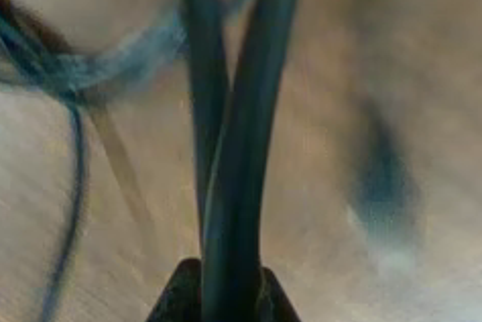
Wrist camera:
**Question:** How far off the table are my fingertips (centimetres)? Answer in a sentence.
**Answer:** I'd estimate 16.1 centimeters.

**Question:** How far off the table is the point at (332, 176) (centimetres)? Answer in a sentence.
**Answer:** Its height is 0.0 centimeters.

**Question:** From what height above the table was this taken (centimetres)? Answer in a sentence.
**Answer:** It's 25.2 centimeters up.

